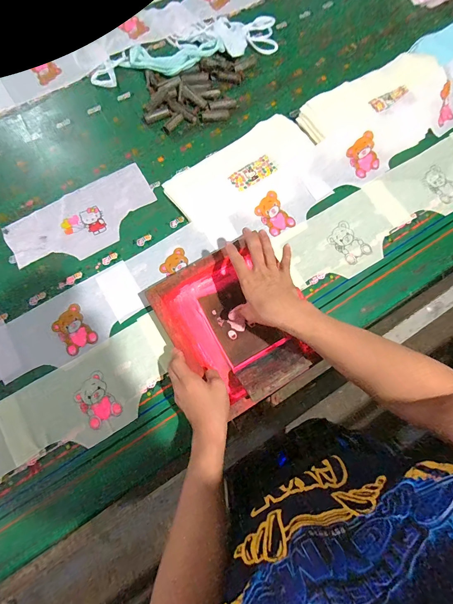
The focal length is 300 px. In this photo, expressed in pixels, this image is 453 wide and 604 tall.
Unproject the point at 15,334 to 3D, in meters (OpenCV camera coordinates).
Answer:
(-0.389, 0.060, 0.555)

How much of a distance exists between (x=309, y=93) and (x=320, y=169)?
217mm

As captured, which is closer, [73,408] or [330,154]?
[73,408]

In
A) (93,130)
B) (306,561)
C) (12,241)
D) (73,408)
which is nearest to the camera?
(306,561)

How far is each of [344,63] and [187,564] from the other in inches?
40.42

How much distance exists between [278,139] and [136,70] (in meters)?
0.377

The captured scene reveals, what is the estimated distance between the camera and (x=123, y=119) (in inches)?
26.86

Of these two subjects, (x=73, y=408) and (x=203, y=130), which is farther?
(x=203, y=130)

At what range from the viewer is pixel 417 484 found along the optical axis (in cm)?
30.2

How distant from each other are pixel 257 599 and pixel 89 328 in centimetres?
46.2

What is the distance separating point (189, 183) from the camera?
63.4 centimetres

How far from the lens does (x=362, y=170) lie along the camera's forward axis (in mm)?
654

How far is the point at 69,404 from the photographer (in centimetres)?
52.4

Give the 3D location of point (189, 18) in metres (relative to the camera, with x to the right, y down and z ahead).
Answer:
(-0.092, -0.710, 0.755)

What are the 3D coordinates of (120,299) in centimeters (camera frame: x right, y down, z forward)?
(-20.2, -0.4, 57.4)

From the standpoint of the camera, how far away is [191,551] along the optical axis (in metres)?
0.342

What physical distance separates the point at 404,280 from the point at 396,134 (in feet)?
1.061

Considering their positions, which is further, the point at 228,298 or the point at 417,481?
the point at 228,298

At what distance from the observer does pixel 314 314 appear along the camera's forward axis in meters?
0.436

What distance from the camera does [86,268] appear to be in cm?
59.4

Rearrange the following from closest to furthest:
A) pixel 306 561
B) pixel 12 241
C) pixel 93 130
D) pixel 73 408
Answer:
pixel 306 561
pixel 73 408
pixel 12 241
pixel 93 130

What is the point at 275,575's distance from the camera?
0.930 ft

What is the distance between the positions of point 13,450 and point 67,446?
0.087 meters
